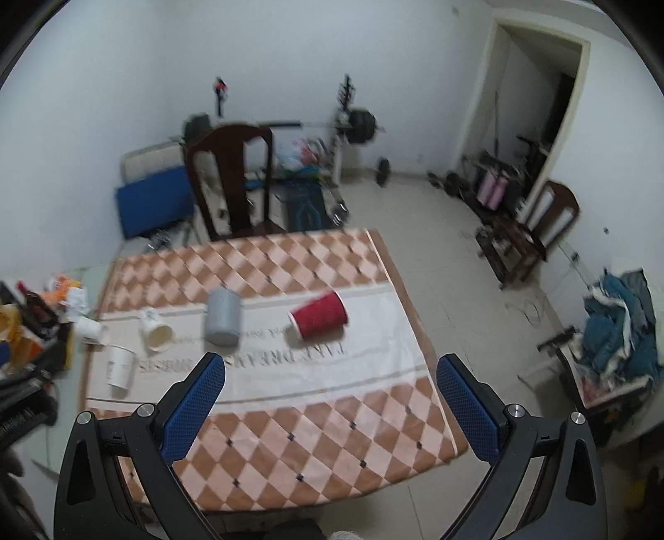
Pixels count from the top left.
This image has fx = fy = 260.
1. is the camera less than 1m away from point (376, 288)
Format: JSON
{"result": true}
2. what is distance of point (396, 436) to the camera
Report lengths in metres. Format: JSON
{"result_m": 0.43}
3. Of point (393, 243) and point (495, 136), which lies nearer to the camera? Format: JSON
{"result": "point (393, 243)"}
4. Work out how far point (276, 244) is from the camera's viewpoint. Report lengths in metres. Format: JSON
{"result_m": 0.73}
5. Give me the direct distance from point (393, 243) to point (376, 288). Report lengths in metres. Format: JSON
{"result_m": 1.36}
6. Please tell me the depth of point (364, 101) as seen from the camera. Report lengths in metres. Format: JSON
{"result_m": 1.93}
